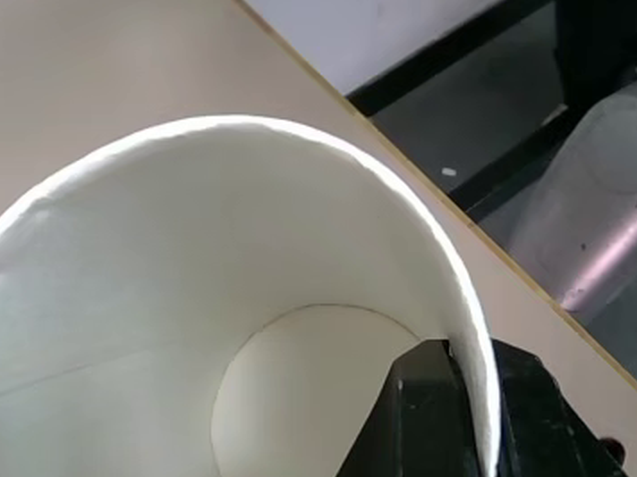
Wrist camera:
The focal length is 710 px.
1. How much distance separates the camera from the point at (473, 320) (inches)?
2.8 in, roughly.
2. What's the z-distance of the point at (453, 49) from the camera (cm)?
Looks like 105.2 cm.
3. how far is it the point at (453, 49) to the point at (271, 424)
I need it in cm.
About 99.1 cm apart.
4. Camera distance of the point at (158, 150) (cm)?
Close to 7.9 cm.
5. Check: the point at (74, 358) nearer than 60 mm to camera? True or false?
False
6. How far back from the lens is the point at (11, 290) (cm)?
It's about 8.6 cm away.
